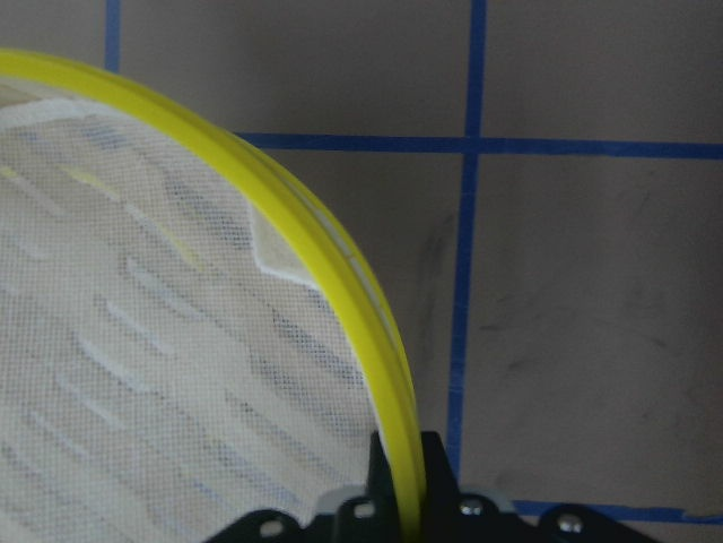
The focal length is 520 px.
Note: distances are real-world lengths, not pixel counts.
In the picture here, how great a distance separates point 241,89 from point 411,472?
0.28 meters

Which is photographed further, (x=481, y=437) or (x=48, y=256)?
(x=481, y=437)

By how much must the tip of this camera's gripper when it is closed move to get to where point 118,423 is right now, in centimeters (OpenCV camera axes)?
(-8.8, -1.2, 0.0)

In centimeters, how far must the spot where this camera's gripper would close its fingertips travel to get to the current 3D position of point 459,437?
19.2

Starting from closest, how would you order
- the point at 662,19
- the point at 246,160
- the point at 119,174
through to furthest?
the point at 246,160 < the point at 119,174 < the point at 662,19

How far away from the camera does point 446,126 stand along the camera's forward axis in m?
0.33

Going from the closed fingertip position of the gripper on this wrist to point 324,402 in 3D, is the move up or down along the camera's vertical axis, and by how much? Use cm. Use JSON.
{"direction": "up", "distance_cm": 2.2}

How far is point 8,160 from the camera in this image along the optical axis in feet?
0.49

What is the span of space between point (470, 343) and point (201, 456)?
0.21m

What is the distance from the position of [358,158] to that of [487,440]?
0.20 m

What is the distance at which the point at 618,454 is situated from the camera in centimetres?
33.4

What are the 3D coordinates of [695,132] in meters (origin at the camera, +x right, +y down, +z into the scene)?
(0.203, -0.084, 0.323)

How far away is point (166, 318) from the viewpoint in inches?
6.28

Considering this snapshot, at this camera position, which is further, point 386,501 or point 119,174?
point 119,174

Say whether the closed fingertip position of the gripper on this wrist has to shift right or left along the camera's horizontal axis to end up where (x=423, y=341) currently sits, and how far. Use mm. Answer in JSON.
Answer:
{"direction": "right", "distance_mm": 25}

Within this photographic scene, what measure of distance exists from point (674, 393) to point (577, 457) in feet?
0.24

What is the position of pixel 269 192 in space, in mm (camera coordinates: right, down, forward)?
(-20, -15, 103)

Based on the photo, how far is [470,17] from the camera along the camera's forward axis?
327 mm

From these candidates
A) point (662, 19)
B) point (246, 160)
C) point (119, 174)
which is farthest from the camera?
point (662, 19)

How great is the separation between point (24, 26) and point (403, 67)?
252mm

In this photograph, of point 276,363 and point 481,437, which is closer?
point 276,363

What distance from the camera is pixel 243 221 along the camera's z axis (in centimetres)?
14.8

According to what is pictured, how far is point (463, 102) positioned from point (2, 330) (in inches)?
10.70

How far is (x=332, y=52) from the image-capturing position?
0.33m

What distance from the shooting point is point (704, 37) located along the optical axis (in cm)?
32.0

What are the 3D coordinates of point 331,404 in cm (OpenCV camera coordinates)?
(-1.0, 3.8, 14.7)

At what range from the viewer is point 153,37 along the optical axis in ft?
1.11
